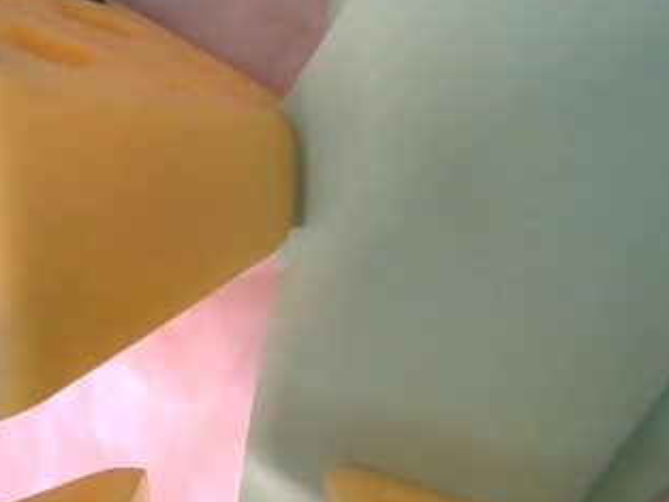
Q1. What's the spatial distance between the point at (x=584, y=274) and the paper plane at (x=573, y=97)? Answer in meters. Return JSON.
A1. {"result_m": 0.017}

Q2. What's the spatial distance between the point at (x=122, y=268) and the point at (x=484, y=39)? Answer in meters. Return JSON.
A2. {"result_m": 0.042}

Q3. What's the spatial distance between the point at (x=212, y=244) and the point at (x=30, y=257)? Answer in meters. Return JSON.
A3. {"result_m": 0.024}

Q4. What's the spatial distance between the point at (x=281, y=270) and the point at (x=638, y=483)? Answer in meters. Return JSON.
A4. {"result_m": 0.046}

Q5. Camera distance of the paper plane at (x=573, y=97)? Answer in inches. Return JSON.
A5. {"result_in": 3.2}

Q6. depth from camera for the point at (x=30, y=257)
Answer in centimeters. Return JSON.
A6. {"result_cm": 6.6}

